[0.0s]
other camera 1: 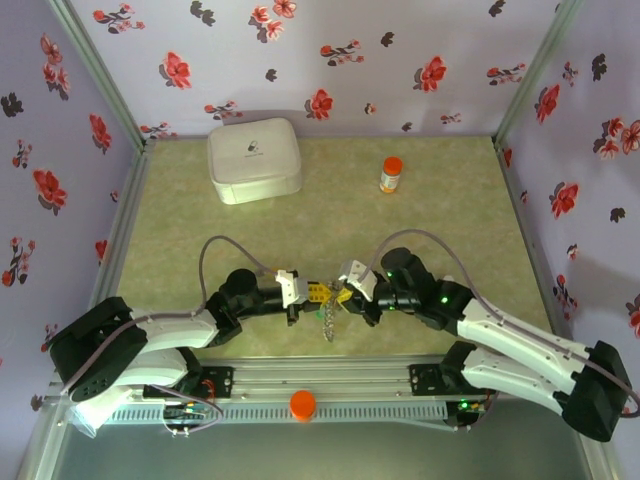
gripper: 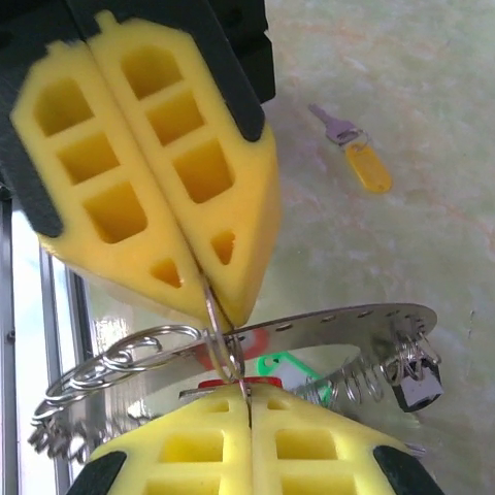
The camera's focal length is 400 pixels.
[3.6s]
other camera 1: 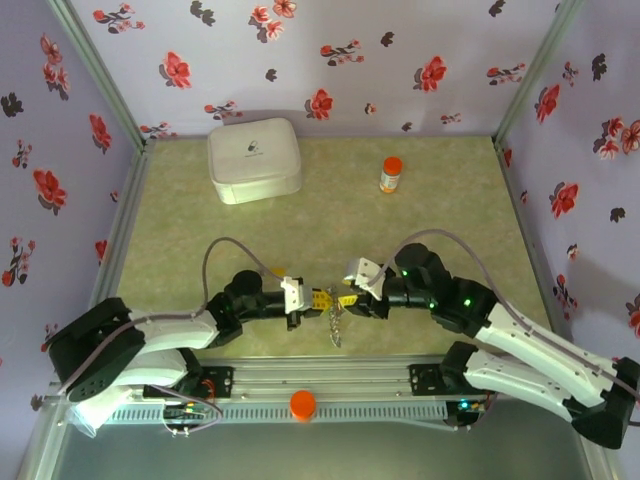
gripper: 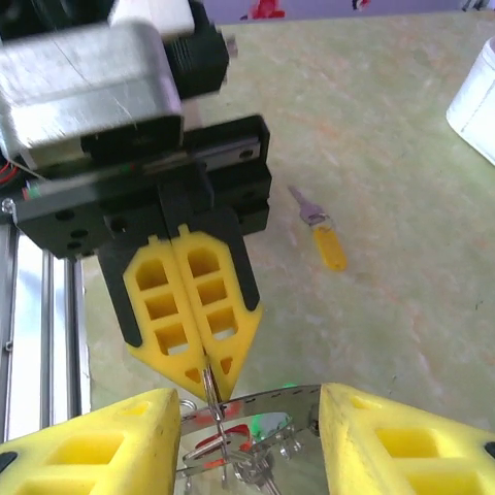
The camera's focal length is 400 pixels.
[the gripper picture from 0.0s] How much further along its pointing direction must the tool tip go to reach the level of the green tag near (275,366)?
approximately 11.4 cm
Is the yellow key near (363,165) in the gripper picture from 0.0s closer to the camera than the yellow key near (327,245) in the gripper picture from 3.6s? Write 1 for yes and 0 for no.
1
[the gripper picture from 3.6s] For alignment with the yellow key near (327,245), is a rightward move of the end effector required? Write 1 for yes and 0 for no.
1
